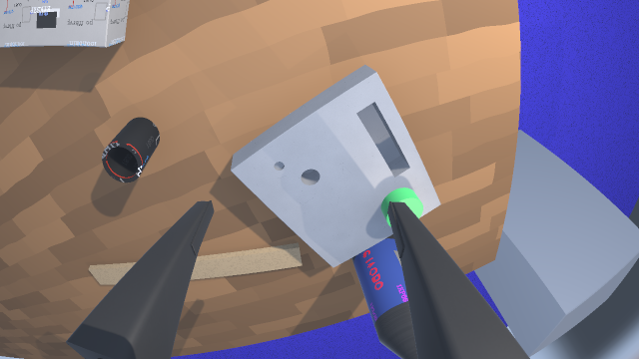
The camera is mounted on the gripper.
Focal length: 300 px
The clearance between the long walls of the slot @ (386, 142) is 0.017 m.
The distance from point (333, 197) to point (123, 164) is 0.187 m.
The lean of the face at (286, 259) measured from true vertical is 90°.
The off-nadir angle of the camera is 35°.
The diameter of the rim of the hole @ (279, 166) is 0.008 m.
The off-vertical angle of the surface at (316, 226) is 90°.
